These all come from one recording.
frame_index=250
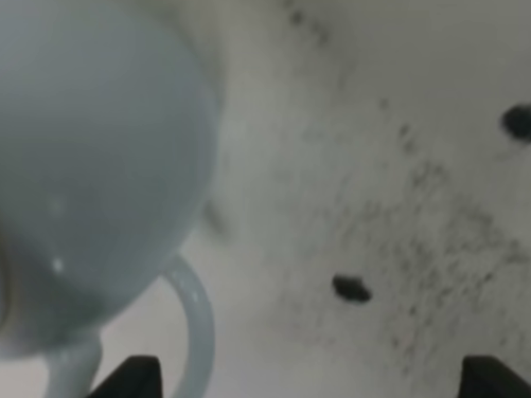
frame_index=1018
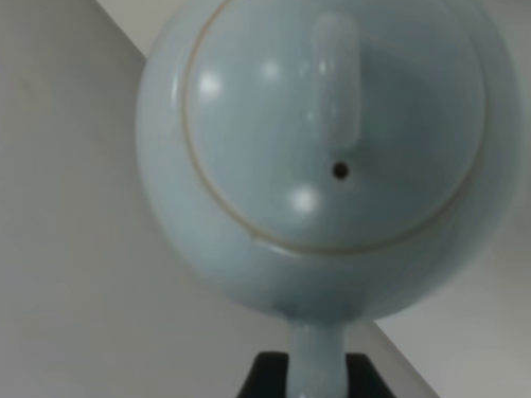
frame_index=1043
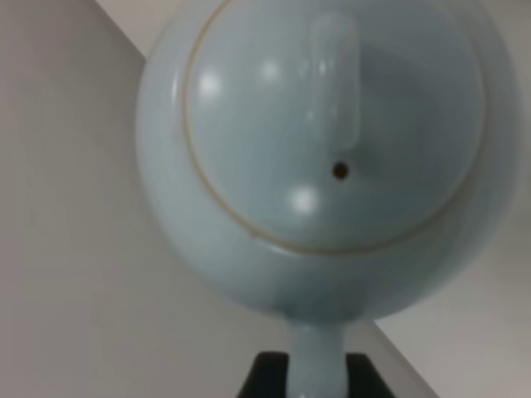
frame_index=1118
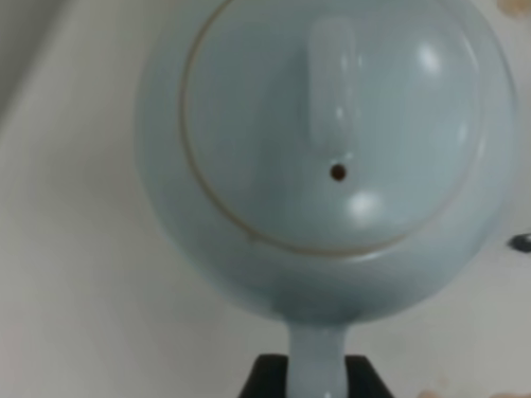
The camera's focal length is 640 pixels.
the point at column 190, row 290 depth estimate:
24.0 centimeters
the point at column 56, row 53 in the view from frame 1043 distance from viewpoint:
33.7 centimeters
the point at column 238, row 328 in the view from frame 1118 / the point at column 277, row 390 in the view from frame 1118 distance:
13.3 centimeters
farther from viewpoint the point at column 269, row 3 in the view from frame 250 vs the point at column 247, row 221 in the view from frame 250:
The point at column 247, row 221 in the view from frame 250
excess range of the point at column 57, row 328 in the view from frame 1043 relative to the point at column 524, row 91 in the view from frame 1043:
11.3 centimeters
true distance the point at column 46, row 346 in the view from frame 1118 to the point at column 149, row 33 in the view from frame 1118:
12.6 centimeters
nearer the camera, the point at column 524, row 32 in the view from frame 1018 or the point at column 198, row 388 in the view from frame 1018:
The point at column 524, row 32 in the view from frame 1018
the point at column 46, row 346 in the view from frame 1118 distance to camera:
25.4 centimeters
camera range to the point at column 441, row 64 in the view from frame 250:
13.1 centimeters
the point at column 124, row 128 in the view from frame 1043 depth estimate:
33.4 centimeters
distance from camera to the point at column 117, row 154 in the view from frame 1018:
32.9 centimeters
